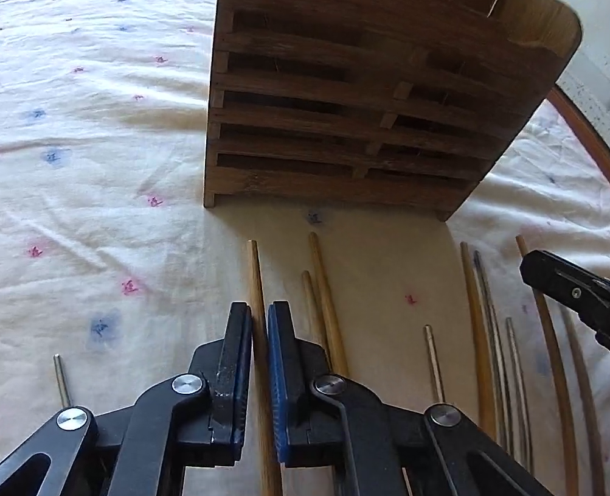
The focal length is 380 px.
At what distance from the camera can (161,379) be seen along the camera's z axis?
0.123 m

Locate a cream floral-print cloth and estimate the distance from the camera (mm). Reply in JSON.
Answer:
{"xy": [0, 135], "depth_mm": 152}

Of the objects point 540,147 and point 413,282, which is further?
point 540,147

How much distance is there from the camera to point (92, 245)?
0.141m

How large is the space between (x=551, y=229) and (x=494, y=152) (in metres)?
0.125

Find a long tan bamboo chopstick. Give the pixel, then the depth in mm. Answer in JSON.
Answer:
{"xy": [256, 281], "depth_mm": 147}

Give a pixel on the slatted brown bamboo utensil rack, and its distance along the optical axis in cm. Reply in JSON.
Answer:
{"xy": [334, 111], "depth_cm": 13.7}

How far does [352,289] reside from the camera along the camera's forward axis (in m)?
0.167

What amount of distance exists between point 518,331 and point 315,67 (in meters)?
0.172

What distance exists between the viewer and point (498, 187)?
24.4cm

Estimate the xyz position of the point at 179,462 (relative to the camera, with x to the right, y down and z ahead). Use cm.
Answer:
(-2.2, 4.2, 6.1)

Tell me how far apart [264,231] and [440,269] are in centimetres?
9.4

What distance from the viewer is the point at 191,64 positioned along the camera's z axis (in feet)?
0.739

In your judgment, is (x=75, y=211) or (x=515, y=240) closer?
(x=75, y=211)

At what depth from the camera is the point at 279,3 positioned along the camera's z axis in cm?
9.3

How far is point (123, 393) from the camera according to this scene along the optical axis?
11.6cm

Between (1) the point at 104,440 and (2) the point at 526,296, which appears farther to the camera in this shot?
(2) the point at 526,296

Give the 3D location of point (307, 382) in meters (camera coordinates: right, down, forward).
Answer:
(0.001, 0.030, 0.082)

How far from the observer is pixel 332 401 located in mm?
74

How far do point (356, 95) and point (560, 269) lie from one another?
0.420 feet
